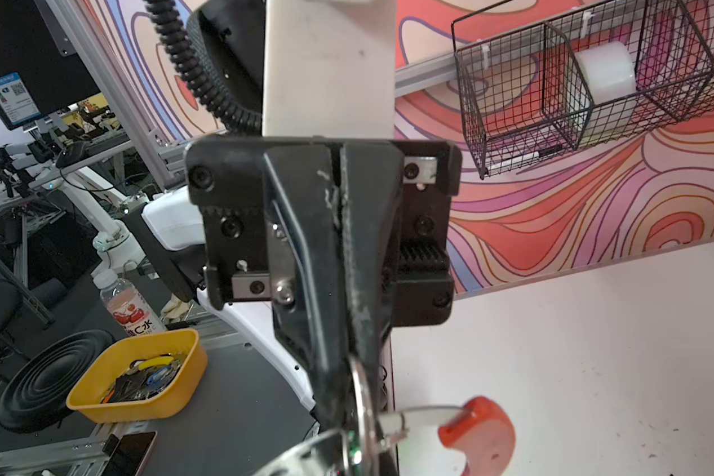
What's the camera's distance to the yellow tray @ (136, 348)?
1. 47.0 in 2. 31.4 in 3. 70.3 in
2
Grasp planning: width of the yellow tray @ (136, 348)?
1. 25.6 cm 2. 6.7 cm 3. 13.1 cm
1
